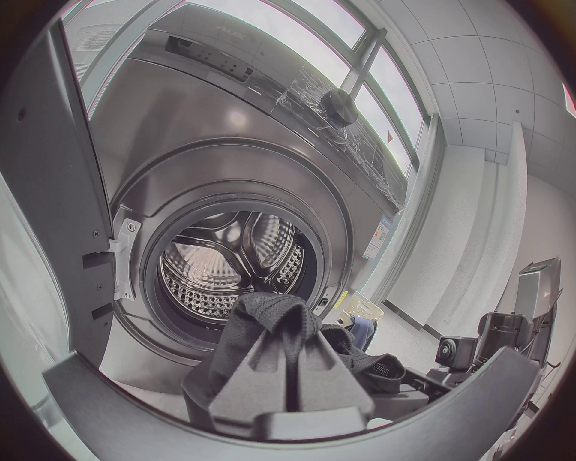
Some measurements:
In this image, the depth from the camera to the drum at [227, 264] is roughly fifty-two centimetres.
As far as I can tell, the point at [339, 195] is twenty-five centimetres from the camera.
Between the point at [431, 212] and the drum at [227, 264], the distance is two hundred fifty centimetres.
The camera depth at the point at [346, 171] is twenty-four centimetres.
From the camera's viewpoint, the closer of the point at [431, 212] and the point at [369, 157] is the point at [369, 157].
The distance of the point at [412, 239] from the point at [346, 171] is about two hundred nine centimetres.
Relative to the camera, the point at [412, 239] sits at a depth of one hundred sixty-seven centimetres.
